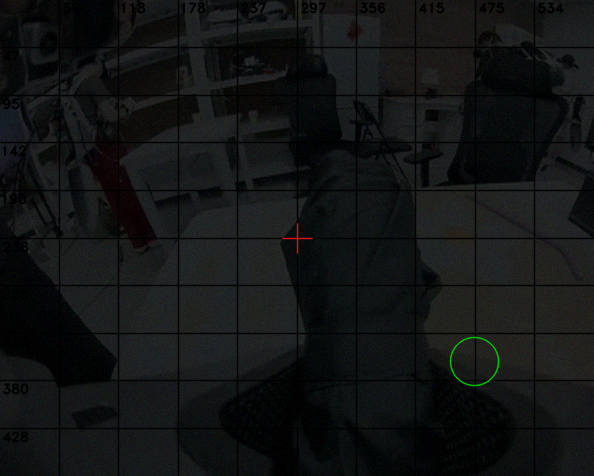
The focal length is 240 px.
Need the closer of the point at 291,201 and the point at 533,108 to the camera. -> The point at 291,201.
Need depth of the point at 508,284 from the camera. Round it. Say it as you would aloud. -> Eighteen centimetres.
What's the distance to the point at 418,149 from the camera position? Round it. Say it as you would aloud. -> Two hundred forty-eight centimetres.
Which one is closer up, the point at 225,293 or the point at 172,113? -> The point at 225,293.
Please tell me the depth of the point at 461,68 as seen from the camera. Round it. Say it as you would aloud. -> Two hundred thirty-four centimetres.
